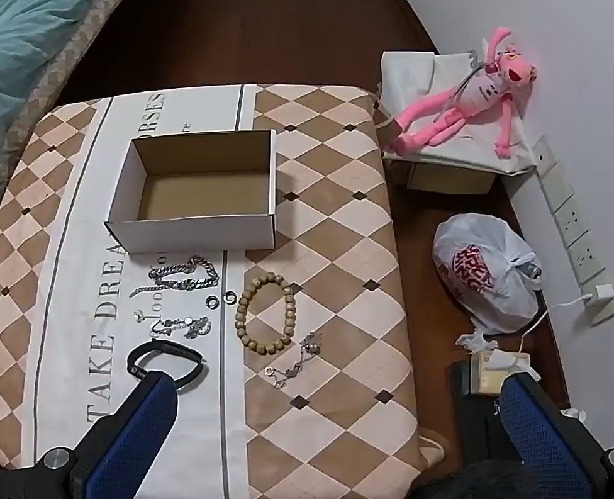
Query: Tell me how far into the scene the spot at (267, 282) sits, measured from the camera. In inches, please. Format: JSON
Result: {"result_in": 16.3}
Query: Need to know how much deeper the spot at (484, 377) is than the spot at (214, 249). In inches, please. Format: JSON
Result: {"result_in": 11.3}
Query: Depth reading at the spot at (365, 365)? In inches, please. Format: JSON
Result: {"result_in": 14.8}
